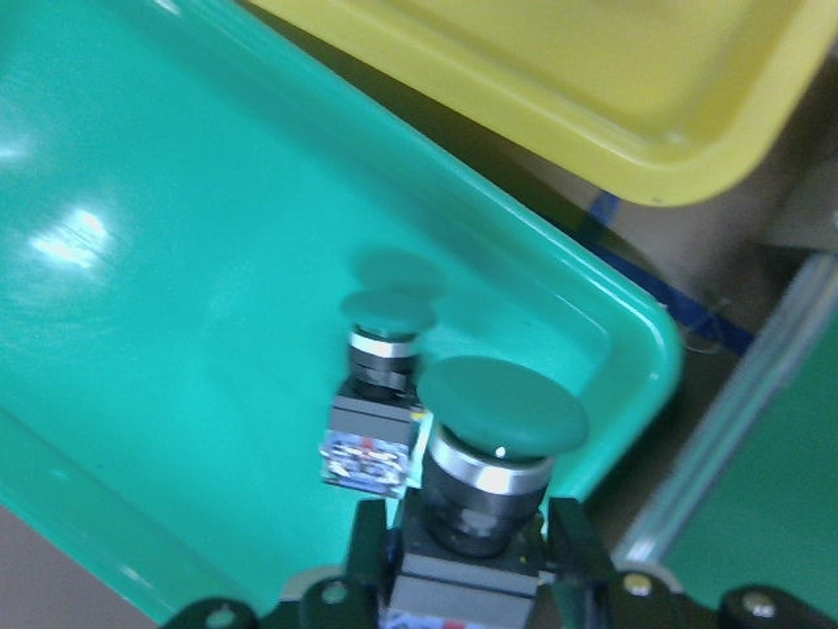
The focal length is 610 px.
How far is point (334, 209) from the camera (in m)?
0.255
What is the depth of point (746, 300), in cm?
23.9
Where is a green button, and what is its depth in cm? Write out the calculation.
Position in the image: (502, 406)
Edges: (419, 381), (585, 437)
Apparent size = sqrt((585 - 419)**2 + (437 - 381)**2) = 175 px
Actual size ~ 4.0 cm
Depth = focal length * actual size / apparent size = 610 * 4.0 / 175 = 13.9 cm
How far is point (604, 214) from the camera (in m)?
0.243
